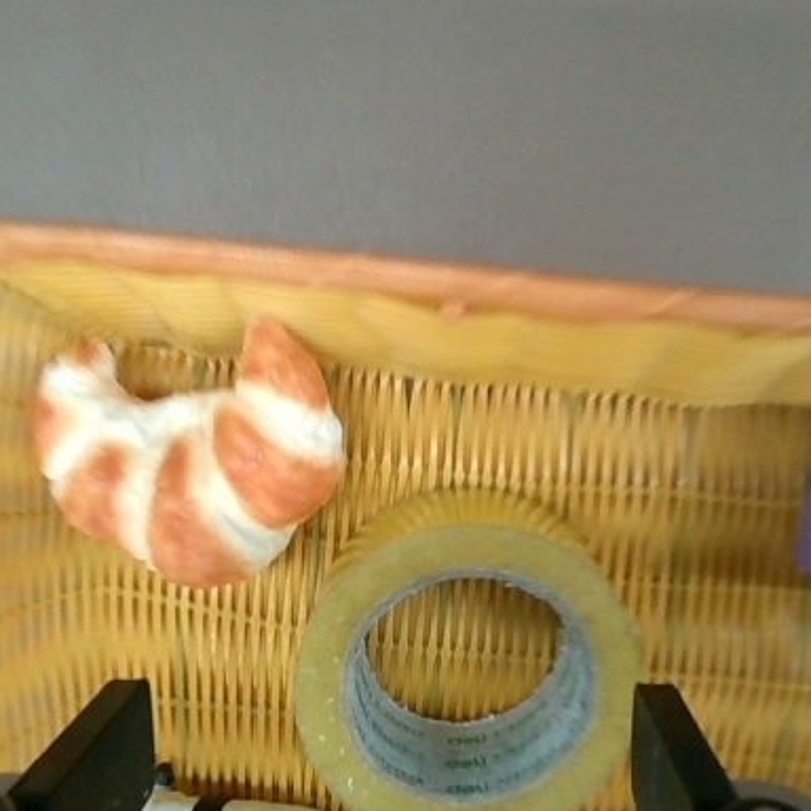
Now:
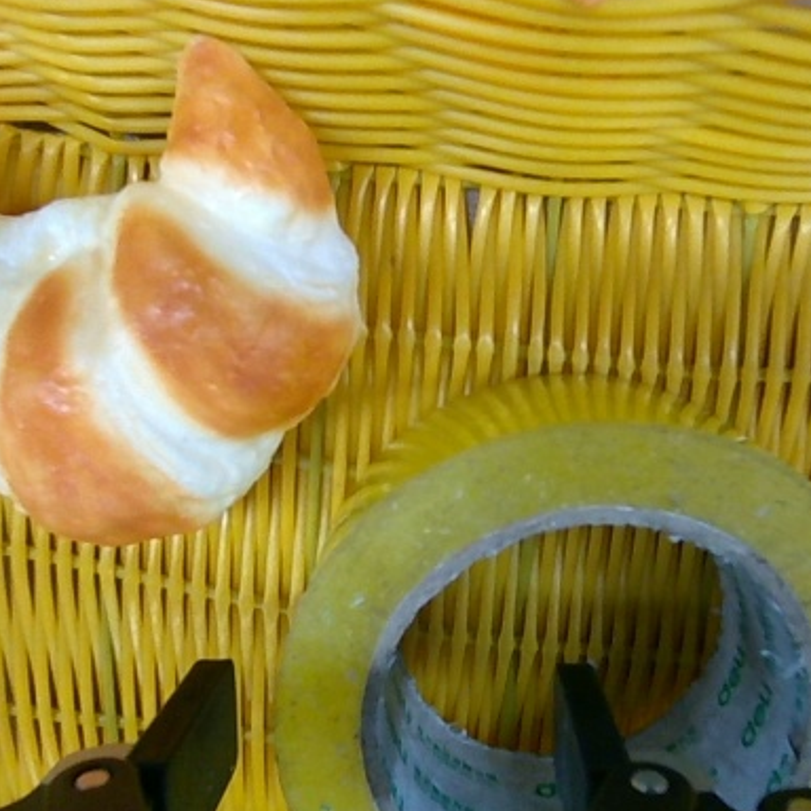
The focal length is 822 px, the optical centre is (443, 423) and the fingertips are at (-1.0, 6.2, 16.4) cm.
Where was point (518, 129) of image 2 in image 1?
[432, 355]
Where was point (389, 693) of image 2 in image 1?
[358, 675]
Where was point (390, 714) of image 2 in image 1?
[358, 687]
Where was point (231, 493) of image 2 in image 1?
[268, 558]
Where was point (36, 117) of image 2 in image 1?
[155, 337]
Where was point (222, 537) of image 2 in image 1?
[257, 585]
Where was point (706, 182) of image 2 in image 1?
[543, 379]
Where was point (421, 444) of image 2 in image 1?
[378, 528]
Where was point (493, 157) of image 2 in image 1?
[420, 363]
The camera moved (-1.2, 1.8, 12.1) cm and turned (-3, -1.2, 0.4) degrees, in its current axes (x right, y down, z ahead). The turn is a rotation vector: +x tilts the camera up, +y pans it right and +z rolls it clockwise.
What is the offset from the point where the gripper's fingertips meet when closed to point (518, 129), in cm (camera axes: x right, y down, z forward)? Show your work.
Same point in image 1: (432, 355)
Lens distortion: small
Without the rotation = (432, 355) rotated by (3, 1.2, -0.4) degrees = (449, 311)
Parallax in y = 311 - 129 = 182 px
Pixels from centre = 311 - 423 = -112 px
Depth = (focal length · move down - pixels from centre · move ahead) / parallax = (822 · 1.8 - (-112) · 12.1) / 182 = (1479.6 - (-1355.2)) / 182 = 2834.8 / 182 = 15.6 cm
Right of the camera = (x - centre x) · depth / focal length = (518 - 443) · 15.6 / 822 = 1.4 cm
Down from the camera = (y - centre y) · depth / focal length = (129 - 423) · 15.6 / 822 = -5.6 cm
Offset = (right, down, depth) - fingertips = (1.4, -5.6, 15.6) - (-1.0, 6.2, 16.4) = (2.4, -11.8, -0.8) cm
Between the fingers? no
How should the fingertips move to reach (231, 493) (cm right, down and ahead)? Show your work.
Same point in image 1: (268, 558)
Lens distortion: small
Without the rotation = (268, 558) rotated by (3, 1.2, -0.4) degrees = (288, 515)
Parallax in x = 288 - 231 = 57 px
Pixels from centre = 288 - 443 = -155 px
Depth = (focal length · move right - pixels from centre · move ahead) / parallax = (822 · (-1.2) - (-155) · 12.1) / 57 = (-986.4 - (-1875.5)) / 57 = 889.1 / 57 = 15.6 cm
Right of the camera = (x - centre x) · depth / focal length = (231 - 443) · 15.6 / 822 = -4.0 cm
Down from the camera = (y - centre y) · depth / focal length = (493 - 423) · 15.6 / 822 = 1.3 cm
Offset = (right, down, depth) - fingertips = (-4.0, 1.3, 15.6) - (-1.0, 6.2, 16.4) = (-3.0, -4.9, -0.8) cm
Between the fingers? no
